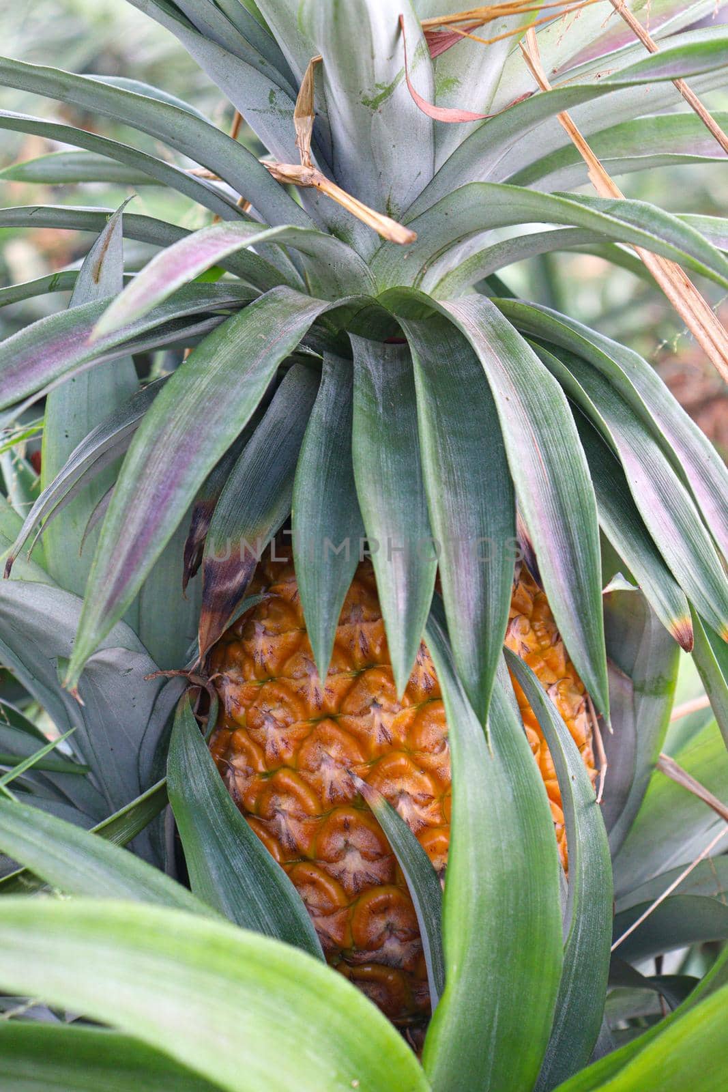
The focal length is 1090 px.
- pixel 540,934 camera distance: 28.3 centimeters
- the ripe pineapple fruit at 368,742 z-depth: 34.4 centimeters
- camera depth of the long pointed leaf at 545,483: 29.4 centimeters
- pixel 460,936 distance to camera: 27.6 centimeters
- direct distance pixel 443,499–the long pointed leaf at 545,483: 2.8 centimeters
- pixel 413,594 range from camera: 28.4 centimeters
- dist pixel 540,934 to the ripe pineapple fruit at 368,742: 8.5 centimeters
